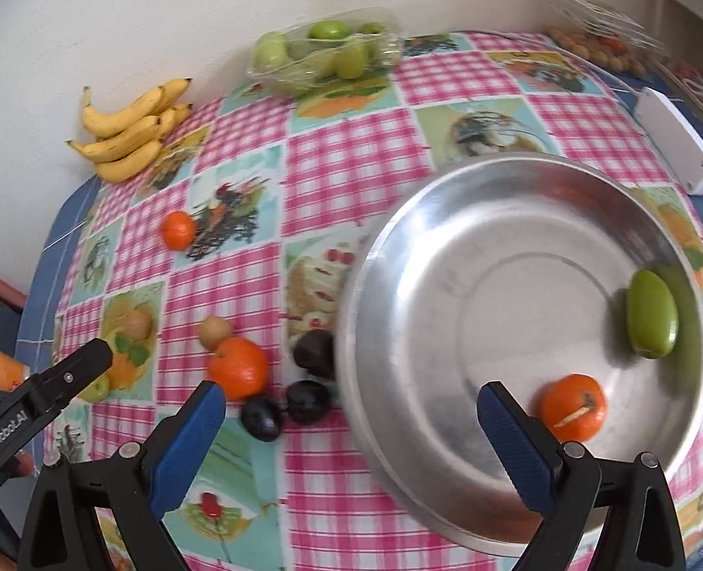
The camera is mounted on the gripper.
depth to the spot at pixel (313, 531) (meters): 0.14
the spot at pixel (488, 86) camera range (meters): 0.25
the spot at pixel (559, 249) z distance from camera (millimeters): 175
